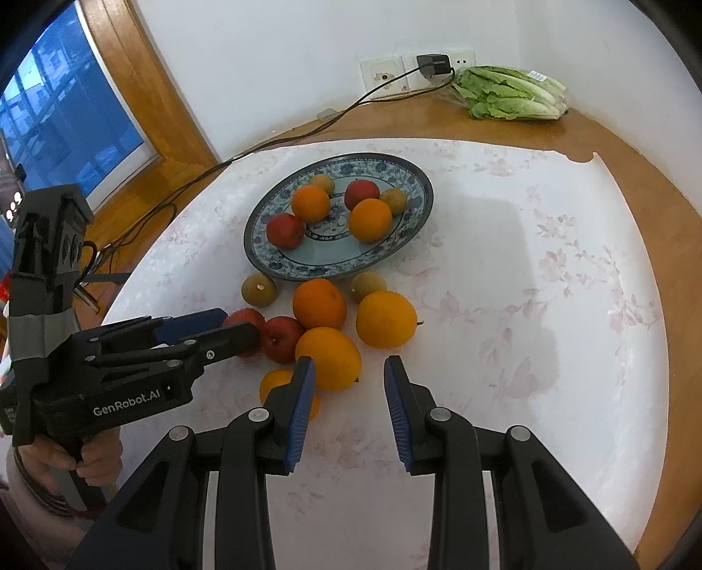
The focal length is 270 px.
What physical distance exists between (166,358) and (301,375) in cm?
7.2

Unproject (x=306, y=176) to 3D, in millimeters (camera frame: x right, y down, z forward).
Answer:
(-47, -134, 282)

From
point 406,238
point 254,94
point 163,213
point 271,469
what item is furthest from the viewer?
point 163,213

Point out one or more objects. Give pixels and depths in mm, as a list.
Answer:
- tabletop (549,307): 145 mm

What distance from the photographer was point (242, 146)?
454 mm

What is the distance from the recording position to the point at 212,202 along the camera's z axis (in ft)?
1.137

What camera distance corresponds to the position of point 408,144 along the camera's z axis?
0.304 metres

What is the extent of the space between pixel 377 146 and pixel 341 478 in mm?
360

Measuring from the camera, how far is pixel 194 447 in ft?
0.208

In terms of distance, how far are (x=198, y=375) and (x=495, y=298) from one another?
18.6 centimetres

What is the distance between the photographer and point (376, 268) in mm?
203

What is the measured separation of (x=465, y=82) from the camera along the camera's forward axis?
31.7 cm

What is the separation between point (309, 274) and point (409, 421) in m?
0.145

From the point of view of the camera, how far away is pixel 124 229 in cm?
46.3

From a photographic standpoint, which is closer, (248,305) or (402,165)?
(248,305)

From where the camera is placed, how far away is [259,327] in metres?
0.174

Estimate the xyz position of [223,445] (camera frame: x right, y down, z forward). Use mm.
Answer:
(-36, 43, 62)

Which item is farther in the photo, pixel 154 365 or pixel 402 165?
pixel 402 165
